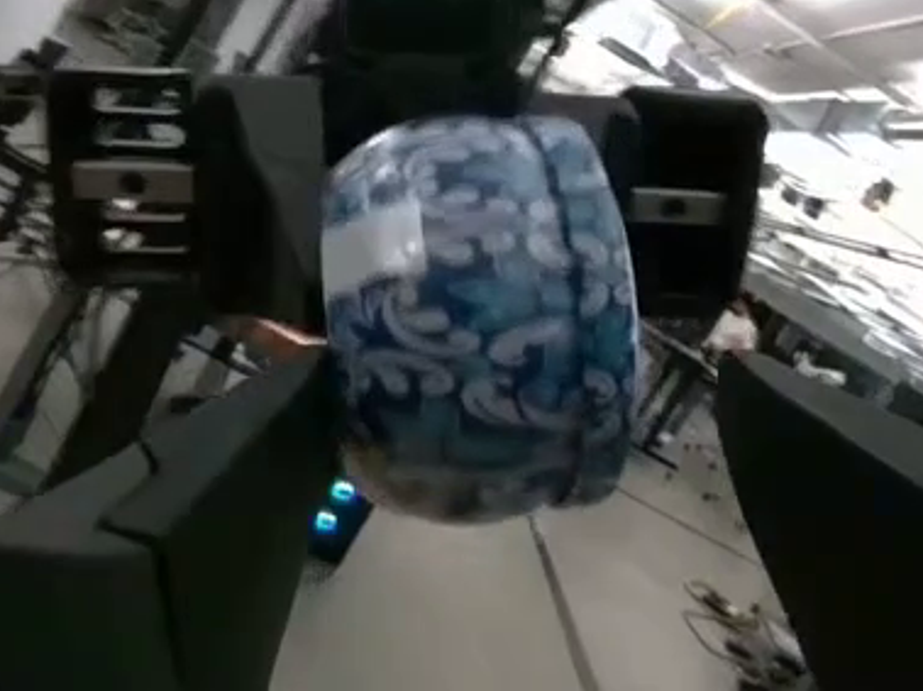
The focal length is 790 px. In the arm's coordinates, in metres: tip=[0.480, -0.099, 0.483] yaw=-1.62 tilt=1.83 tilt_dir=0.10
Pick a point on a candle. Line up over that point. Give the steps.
Candle: pixel (477, 311)
Where the gripper would land: (481, 471)
Offset right in the image ≈ -0.012 m
Offset up in the image ≈ -0.007 m, after correcting for the viewing angle (in raw pixels, the point is above the landing spot)
Image right, in the arm's axes = (cos(yaw), sin(yaw)) = (cos(-1.62), sin(-1.62)) = (-0.049, -0.999)
Image up, in the arm's axes = (-sin(yaw), cos(yaw)) = (0.999, -0.049)
Move = offset right · image right + offset up · image up = -0.012 · (-0.049, -0.999) + (-0.007) · (0.999, -0.049) = (-0.006, 0.012) m
Target = tip + move = (0.480, -0.099) + (-0.006, 0.012) = (0.474, -0.087) m
Length of the move = √((-0.006)² + 0.012²) = 0.013 m
Already lined up (within 0.02 m)? 0.013 < 0.02, so yes
